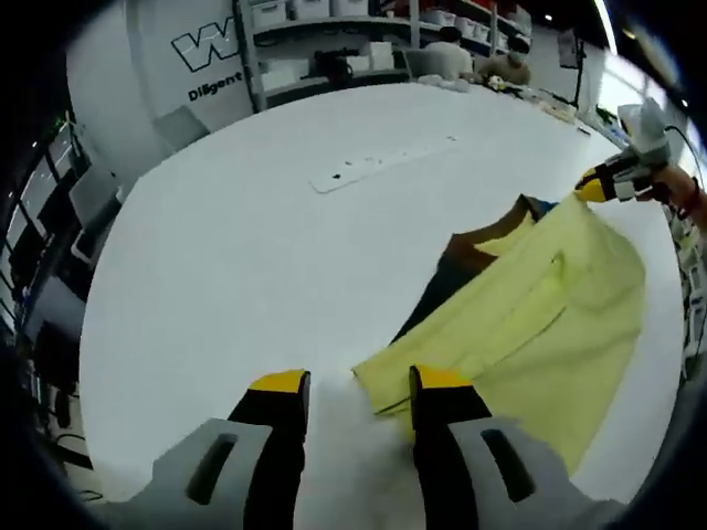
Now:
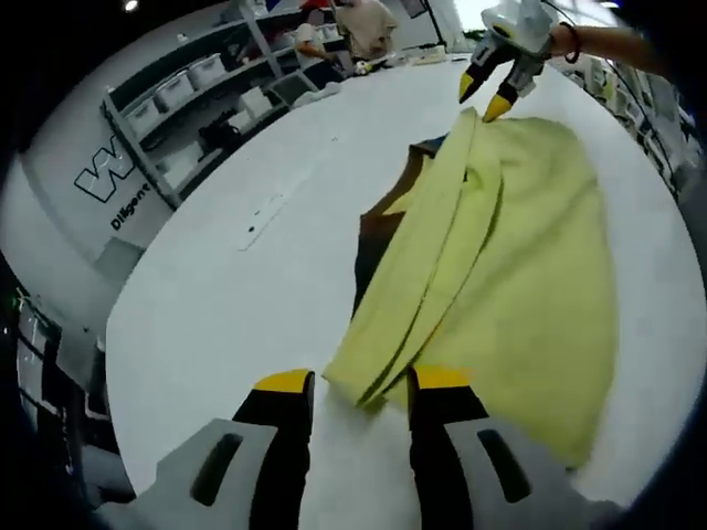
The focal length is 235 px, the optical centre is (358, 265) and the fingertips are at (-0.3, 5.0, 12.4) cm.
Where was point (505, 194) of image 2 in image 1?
[573, 297]
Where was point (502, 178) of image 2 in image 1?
[578, 281]
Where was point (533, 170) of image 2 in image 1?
[601, 290]
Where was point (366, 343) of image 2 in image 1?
[399, 368]
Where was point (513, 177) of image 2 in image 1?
[585, 284]
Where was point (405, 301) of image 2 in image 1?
[450, 350]
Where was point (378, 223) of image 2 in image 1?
[466, 252]
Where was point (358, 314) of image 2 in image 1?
[404, 338]
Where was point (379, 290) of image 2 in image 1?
[435, 326]
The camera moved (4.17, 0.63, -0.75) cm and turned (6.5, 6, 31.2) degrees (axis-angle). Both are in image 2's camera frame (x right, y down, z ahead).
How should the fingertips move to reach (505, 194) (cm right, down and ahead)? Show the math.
Match in image 1: (573, 297)
Lens distortion: too large to triangulate
Depth ≈ 16.4 cm
Right of the camera ≈ 12.4 cm
Down from the camera ≈ -5.9 cm
From the fingertips = (right, down, depth) - fingertips = (12.4, -5.9, 16.4) - (-0.3, 5.0, 12.4) = (12.7, -10.9, 4.0) cm
Between the fingers? no
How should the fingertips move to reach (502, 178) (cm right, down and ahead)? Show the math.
Match in image 1: (578, 281)
Lens distortion: too large to triangulate
Depth ≈ 17.4 cm
Right of the camera ≈ 13.1 cm
Down from the camera ≈ -7.9 cm
From the fingertips = (right, down, depth) - fingertips = (13.1, -7.9, 17.4) - (-0.3, 5.0, 12.4) = (13.4, -12.9, 5.0) cm
Between the fingers? no
